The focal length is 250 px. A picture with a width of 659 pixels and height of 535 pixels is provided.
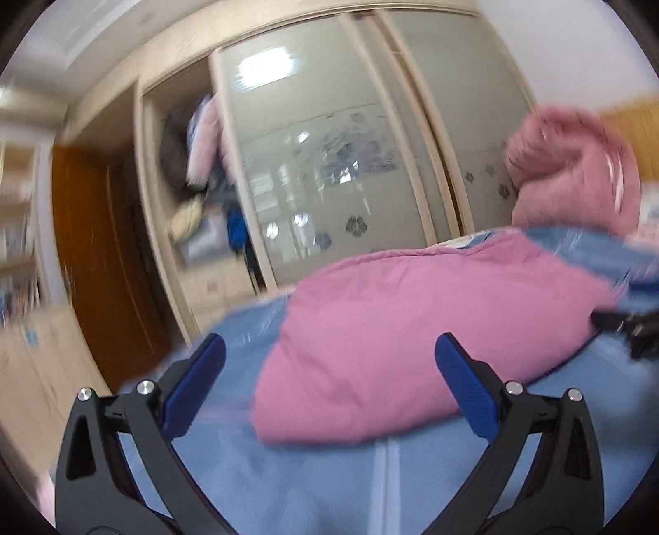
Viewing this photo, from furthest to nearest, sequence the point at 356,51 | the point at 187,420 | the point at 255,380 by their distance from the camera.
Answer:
the point at 356,51 → the point at 255,380 → the point at 187,420

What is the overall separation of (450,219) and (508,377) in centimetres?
106.3

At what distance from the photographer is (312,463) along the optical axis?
0.194 m

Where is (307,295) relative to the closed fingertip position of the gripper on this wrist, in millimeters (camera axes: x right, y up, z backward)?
(-39, -23, -307)

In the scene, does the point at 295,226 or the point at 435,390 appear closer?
the point at 435,390

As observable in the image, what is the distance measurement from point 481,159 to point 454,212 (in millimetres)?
328

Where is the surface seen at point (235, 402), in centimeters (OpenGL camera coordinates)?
(-13.8, -20.6, -31.4)

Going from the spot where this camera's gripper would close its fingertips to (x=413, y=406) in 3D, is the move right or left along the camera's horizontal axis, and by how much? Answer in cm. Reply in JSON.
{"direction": "right", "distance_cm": 8.1}

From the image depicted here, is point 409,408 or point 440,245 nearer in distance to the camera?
point 409,408

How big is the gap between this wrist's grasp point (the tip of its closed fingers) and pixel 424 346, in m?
0.159

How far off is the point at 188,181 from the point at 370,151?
893 mm

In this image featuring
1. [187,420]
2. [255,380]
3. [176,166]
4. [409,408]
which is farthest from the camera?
[176,166]

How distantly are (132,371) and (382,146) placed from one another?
7.124 ft

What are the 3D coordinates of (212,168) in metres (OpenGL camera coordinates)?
(-0.626, 0.500, -1.191)

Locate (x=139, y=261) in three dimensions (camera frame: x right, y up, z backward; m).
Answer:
(-1.746, 0.006, -1.850)

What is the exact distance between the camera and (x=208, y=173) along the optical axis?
1.130 metres

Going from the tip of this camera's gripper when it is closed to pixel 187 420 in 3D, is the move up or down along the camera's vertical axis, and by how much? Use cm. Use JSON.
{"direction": "down", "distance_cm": 2.1}

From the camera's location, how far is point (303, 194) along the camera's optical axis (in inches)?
43.35

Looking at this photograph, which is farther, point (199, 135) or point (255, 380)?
point (199, 135)

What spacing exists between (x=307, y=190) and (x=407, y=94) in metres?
0.717

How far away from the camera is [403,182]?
3.546ft

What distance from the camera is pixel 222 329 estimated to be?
28.18 inches

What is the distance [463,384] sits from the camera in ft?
0.262

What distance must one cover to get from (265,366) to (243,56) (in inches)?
58.16

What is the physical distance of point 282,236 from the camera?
113.1 cm

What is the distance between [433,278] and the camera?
0.360 m

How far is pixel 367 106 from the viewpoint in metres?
1.026
